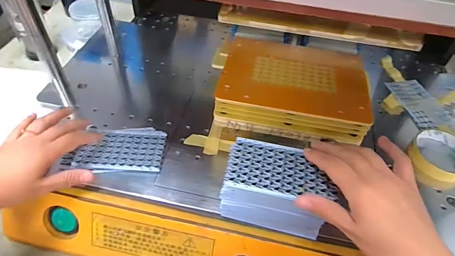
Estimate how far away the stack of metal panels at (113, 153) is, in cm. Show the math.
Endpoints: (59, 159), (163, 159)
Physical size ≈ 14.3 cm
Apparent size = 163 − 59 = 104 px
Focal length ≈ 310 px
Distance = focal length × physical size / apparent size = 310 × 14.3 / 104 = 42.6 cm
